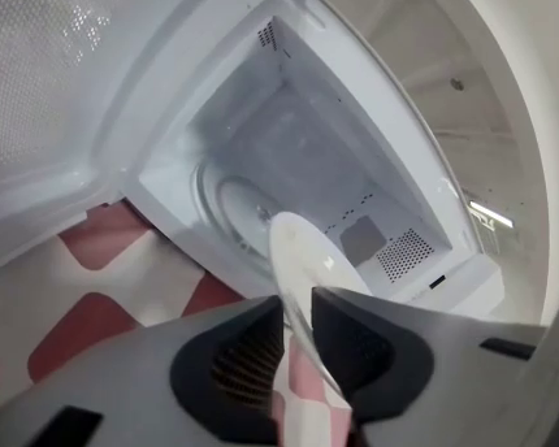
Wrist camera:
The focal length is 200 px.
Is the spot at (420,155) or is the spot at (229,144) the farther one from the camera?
spot at (229,144)
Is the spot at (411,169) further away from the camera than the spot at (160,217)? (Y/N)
N
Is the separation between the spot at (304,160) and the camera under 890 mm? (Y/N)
Y
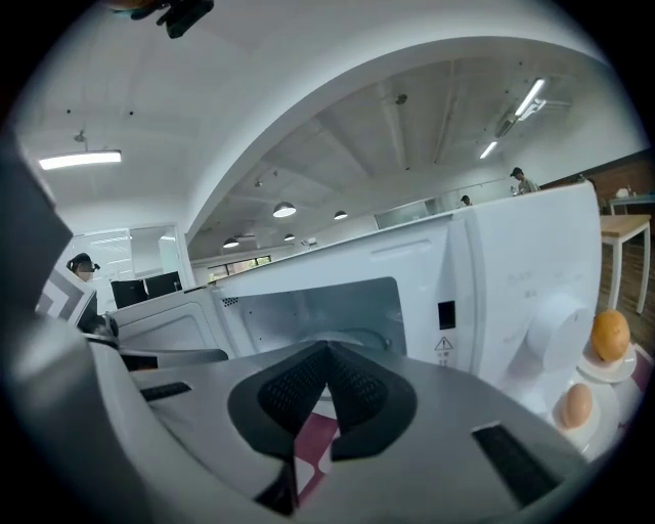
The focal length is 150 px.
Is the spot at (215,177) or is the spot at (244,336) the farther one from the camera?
spot at (215,177)
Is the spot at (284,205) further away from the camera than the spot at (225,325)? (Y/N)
Y
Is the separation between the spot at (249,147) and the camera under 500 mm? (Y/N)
N
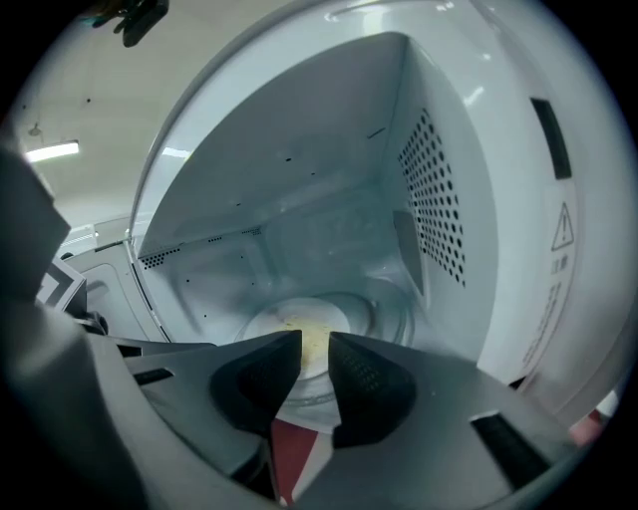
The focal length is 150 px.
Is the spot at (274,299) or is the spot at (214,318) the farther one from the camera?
spot at (274,299)
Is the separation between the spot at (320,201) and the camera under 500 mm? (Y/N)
Y
